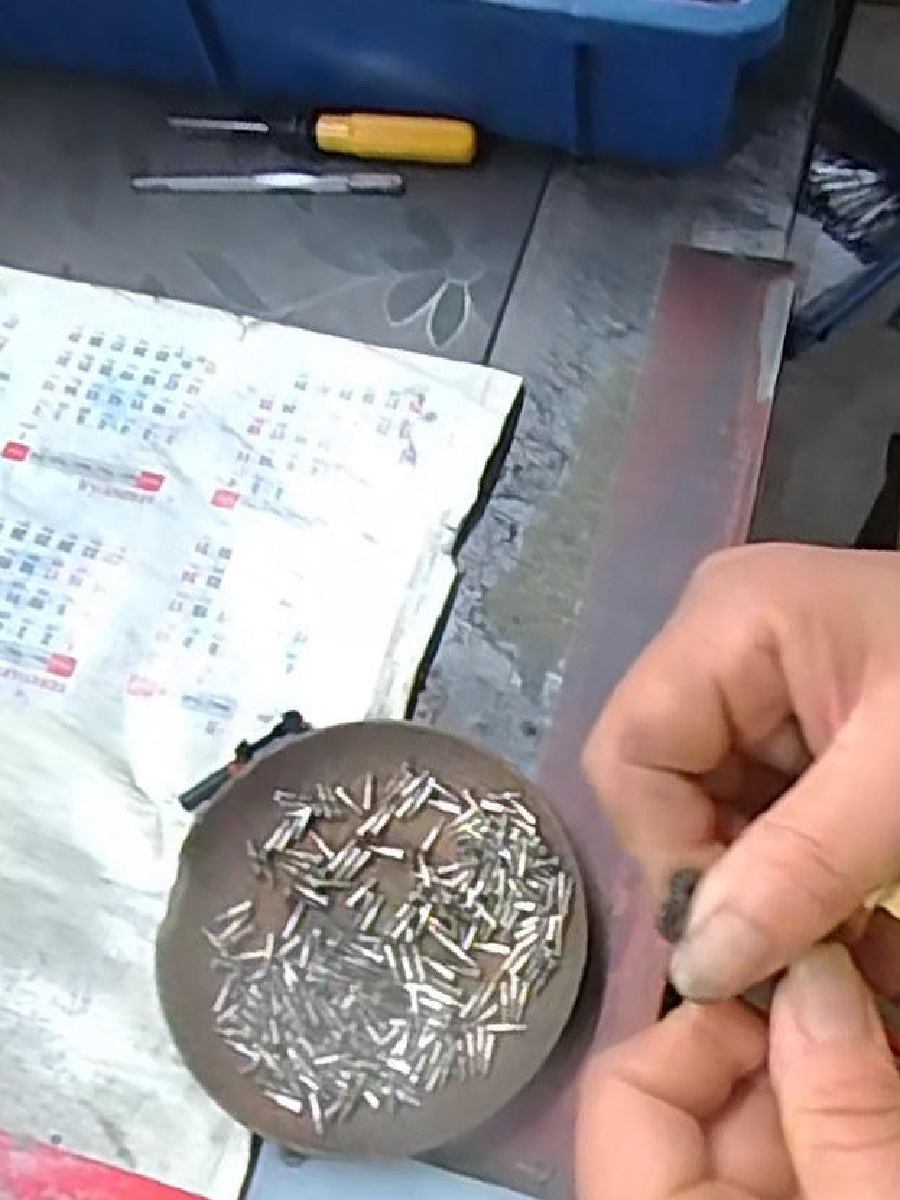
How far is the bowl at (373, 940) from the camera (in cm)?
31.3
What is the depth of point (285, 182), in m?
0.436
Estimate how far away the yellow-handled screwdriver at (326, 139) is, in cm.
44.0
